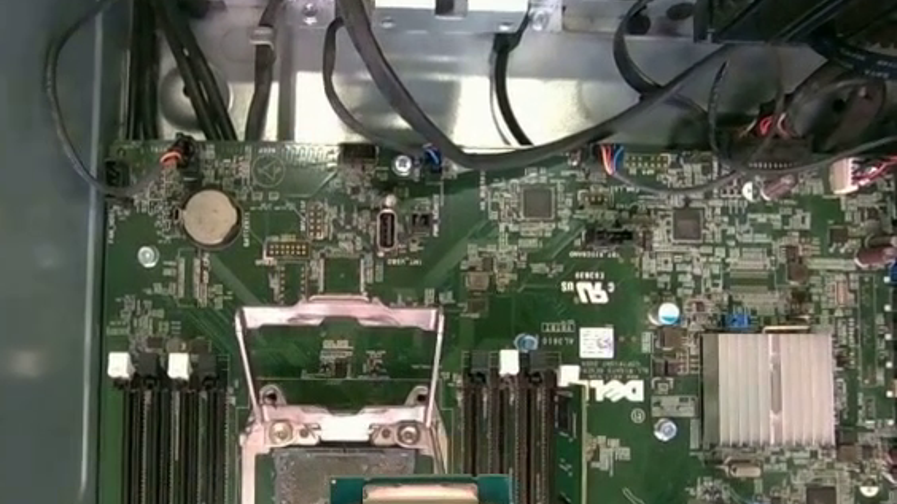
Query: So in this shot, is the finned silver heatsink right or left of the open socket?
Result: Right.
Query: To reach the green motherboard located at 627,469, which way would the open socket need to slide across the image, right or left?
Result: Right.
Query: is the finned silver heatsink more than 7 centimetres across
Result: No.
